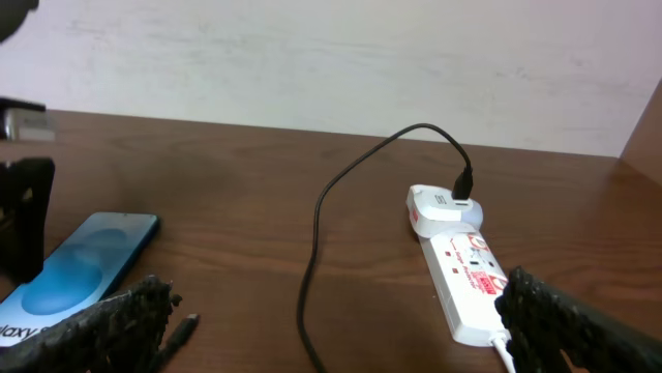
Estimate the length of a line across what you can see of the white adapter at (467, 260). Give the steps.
True size ≈ 6.5 cm
Endpoints: (431, 274), (492, 251)
Size in the image = √((492 − 431)² + (274 − 251)²) = 65 px
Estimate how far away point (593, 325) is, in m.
0.064
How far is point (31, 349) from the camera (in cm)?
5.7
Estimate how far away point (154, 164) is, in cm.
46.8
